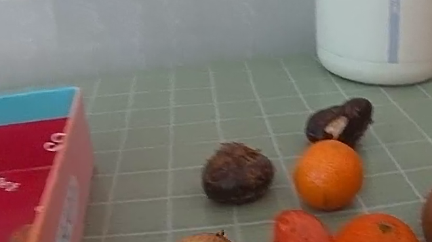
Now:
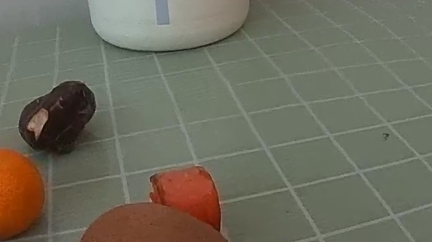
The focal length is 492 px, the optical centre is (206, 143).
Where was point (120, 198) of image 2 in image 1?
[406, 186]
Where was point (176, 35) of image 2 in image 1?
[400, 73]
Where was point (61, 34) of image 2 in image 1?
[286, 66]
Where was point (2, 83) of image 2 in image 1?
[255, 100]
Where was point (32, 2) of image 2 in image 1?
[251, 36]
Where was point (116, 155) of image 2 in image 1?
[389, 158]
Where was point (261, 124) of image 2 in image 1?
out of view
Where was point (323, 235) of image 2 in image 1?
out of view
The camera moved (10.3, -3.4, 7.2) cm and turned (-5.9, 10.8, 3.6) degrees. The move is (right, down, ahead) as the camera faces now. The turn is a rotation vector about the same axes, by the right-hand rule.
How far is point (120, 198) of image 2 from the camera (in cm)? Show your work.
Same point in image 1: (406, 186)
Lens distortion: too large to triangulate
Depth: about 21.4 cm
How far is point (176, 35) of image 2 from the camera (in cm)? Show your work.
Same point in image 1: (400, 73)
Lens distortion: too large to triangulate
Depth: about 32.7 cm
